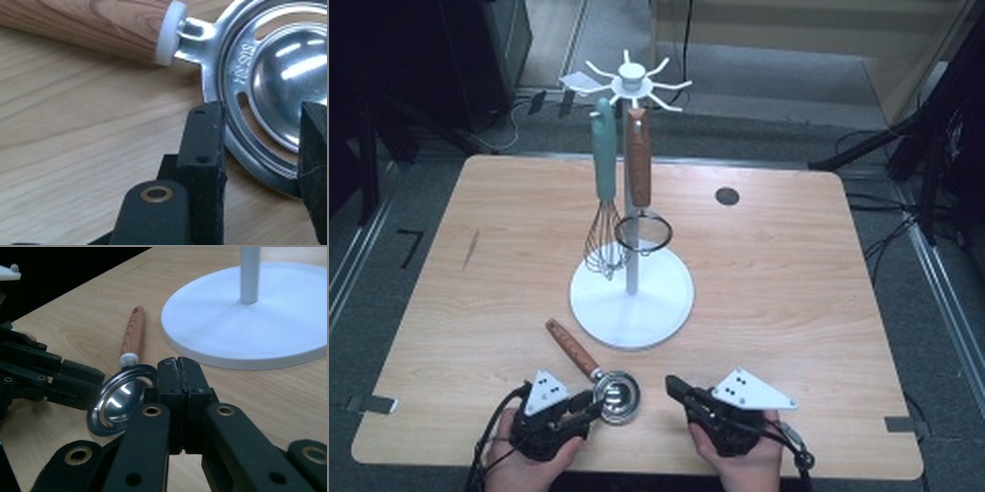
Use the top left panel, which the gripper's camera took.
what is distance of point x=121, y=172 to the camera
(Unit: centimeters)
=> 10.7 cm
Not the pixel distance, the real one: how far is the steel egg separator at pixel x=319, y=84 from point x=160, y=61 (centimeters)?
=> 4.6 cm
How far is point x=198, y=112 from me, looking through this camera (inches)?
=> 3.5 in
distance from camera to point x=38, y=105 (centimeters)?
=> 11.5 cm
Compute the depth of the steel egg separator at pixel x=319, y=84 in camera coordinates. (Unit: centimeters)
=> 10.7 cm
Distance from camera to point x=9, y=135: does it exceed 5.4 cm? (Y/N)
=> Y
